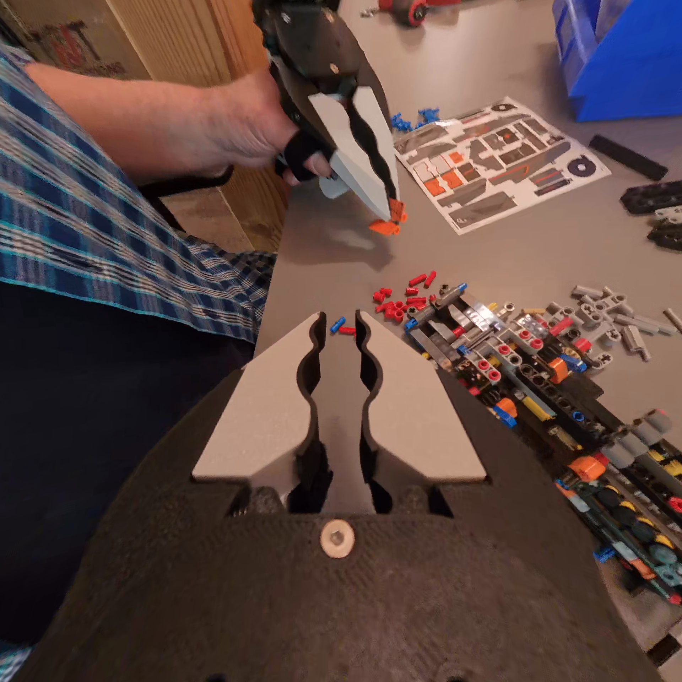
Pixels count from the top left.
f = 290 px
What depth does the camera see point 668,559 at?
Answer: 121 millimeters
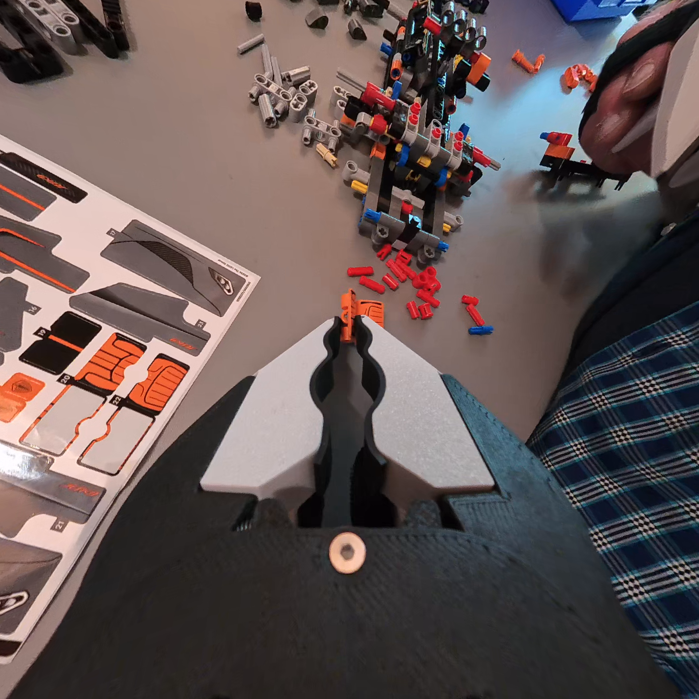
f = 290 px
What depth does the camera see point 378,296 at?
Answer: 173 millimeters
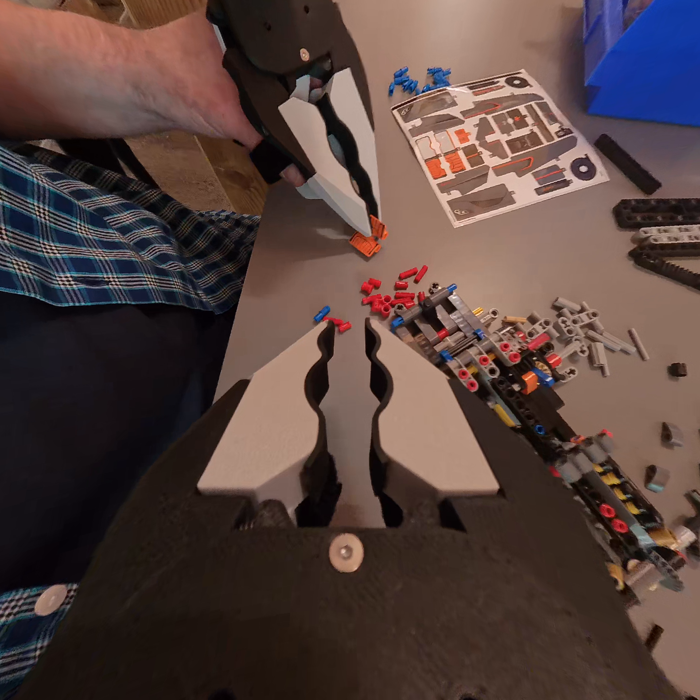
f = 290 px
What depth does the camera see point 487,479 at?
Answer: 65 millimeters
